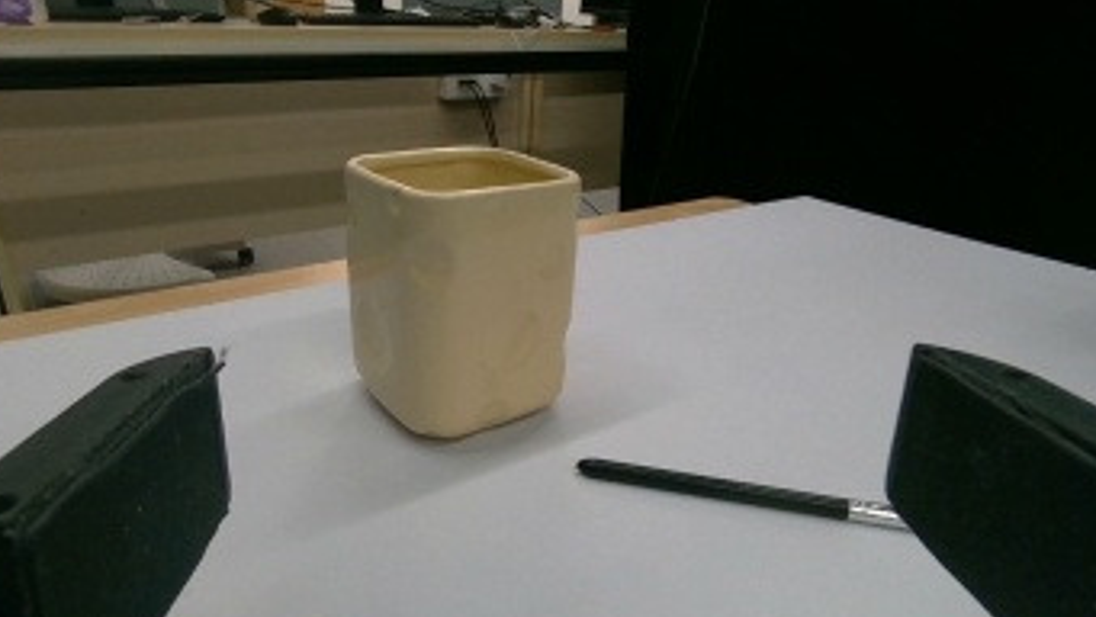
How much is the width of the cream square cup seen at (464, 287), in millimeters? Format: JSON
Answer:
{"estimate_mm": 97}
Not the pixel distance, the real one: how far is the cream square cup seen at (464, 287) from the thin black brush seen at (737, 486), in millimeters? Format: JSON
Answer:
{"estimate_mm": 131}
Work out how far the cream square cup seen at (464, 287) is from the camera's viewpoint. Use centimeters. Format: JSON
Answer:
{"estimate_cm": 26.5}
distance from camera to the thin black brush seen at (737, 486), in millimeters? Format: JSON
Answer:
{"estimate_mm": 269}
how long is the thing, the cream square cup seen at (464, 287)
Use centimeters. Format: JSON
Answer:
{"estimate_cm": 13.6}
